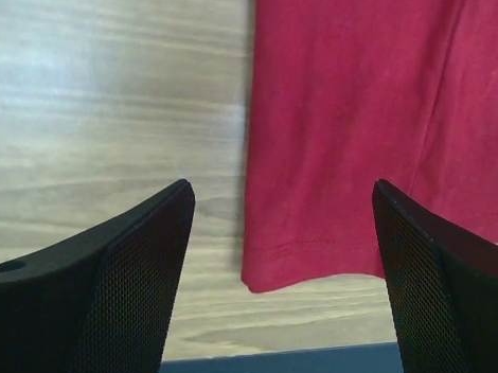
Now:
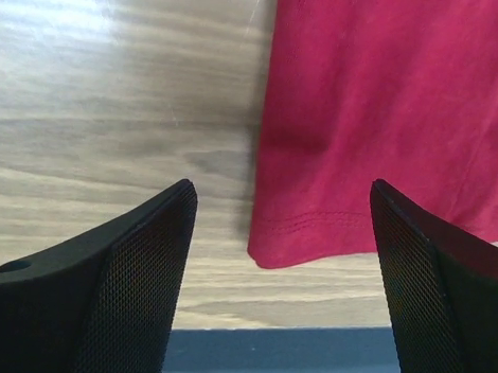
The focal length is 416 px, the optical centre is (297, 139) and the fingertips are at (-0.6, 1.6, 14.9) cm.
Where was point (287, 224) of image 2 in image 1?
[272, 253]
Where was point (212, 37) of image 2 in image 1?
[206, 113]
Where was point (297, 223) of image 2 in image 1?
[279, 251]
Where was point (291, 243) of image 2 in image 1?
[277, 268]
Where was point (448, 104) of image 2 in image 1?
[386, 148]
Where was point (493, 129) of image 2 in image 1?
[422, 165]
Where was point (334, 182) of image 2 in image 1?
[306, 216]
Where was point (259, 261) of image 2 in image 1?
[251, 286]
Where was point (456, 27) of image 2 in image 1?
[383, 92]
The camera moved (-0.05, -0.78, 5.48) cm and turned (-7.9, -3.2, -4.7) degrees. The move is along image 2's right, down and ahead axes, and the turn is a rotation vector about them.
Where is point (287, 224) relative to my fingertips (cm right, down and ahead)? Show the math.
In image 1: (272, 253)
Lens distortion: small
With the camera's turn undone = (272, 253) rotated by (7.9, 3.2, 4.7) degrees = (289, 192)
Disparity in y = 192 − 224 = -32 px
Pixels from centre = 192 − 139 = 53 px
Depth = (focal length × move down − pixels from centre × move ahead) ÷ disparity = (416 × (-0.78) − 53 × 5.48) ÷ (-32) = (-324.48 − 290.44) ÷ (-32) = -614.92 ÷ (-32) = 19.2 cm
Right of the camera = (x − centre x) × depth ÷ focal length = (287 − 297) × 19.2 ÷ 416 = -0.5 cm
Down from the camera = (y − centre y) × depth ÷ focal length = (224 − 139) × 19.2 ÷ 416 = 3.9 cm
Offset = (right, down, depth) − fingertips = (-0.5, 3.9, 19.2) − (-0.6, 1.6, 14.9) = (0.1, 2.3, 4.3) cm
Between the fingers? no
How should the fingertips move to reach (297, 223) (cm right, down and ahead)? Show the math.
In image 1: (279, 251)
Lens distortion: small
With the camera's turn undone = (279, 251) rotated by (7.9, 3.2, 4.7) degrees = (296, 190)
Disparity in y = 190 − 223 = -33 px
Pixels from centre = 190 − 139 = 51 px
Depth = (focal length × move down − pixels from centre × move ahead) ÷ disparity = (416 × (-0.78) − 51 × 5.48) ÷ (-33) = (-324.48 − 279.48) ÷ (-33) = -603.96 ÷ (-33) = 18.3 cm
Right of the camera = (x − centre x) × depth ÷ focal length = (297 − 297) × 18.3 ÷ 416 = 0.0 cm
Down from the camera = (y − centre y) × depth ÷ focal length = (223 − 139) × 18.3 ÷ 416 = 3.7 cm
Offset = (right, down, depth) − fingertips = (0.0, 3.7, 18.3) − (-0.6, 1.6, 14.9) = (0.6, 2.1, 3.4) cm
Between the fingers? no
